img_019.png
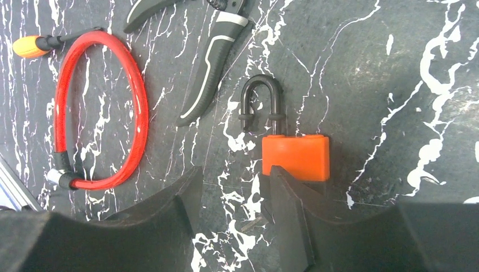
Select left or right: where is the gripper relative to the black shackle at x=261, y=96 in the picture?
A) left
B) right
A)
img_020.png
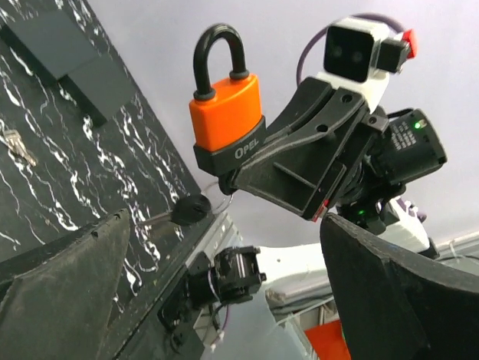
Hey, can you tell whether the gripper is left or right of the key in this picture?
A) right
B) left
A)
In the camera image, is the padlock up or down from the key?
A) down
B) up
B)
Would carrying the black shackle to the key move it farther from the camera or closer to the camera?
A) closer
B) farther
B)
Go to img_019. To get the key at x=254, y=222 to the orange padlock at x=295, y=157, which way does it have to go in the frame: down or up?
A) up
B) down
A)
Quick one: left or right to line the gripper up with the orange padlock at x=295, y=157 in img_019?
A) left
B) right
B)
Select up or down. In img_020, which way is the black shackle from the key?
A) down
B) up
B)
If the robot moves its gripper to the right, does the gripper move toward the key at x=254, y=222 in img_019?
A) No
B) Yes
B)
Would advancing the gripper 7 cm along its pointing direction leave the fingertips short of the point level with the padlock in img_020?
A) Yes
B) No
B)
